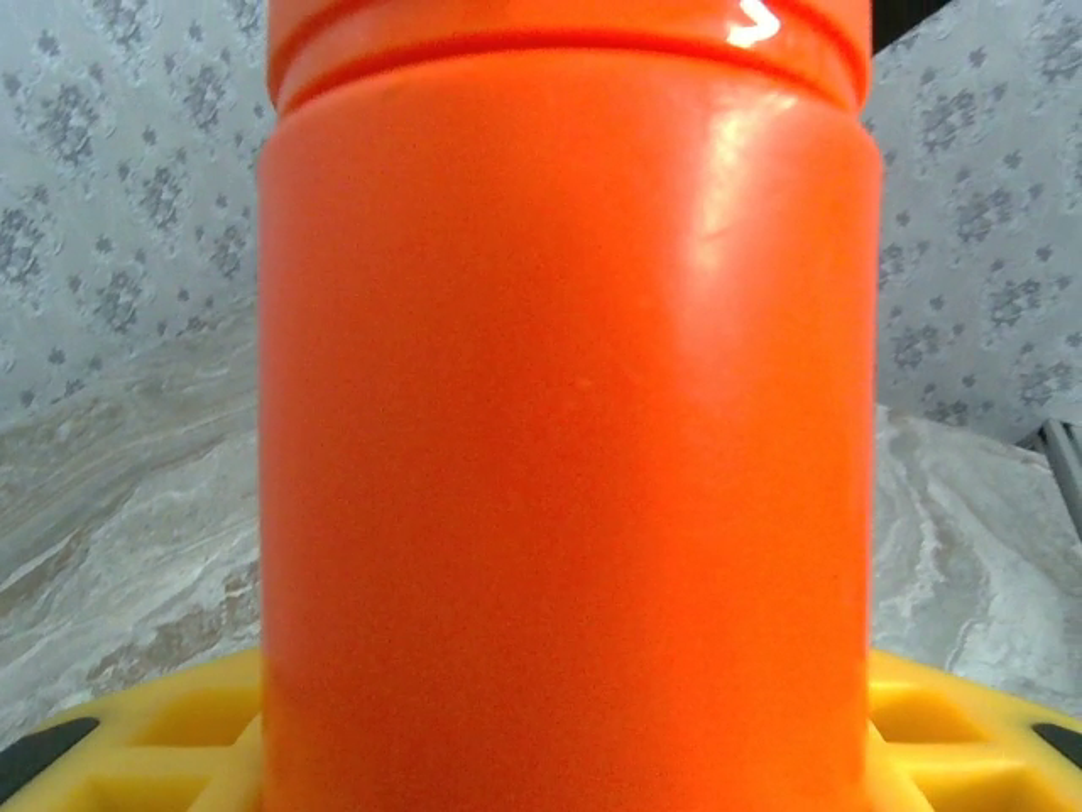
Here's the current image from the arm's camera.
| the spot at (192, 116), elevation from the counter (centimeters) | 15 |
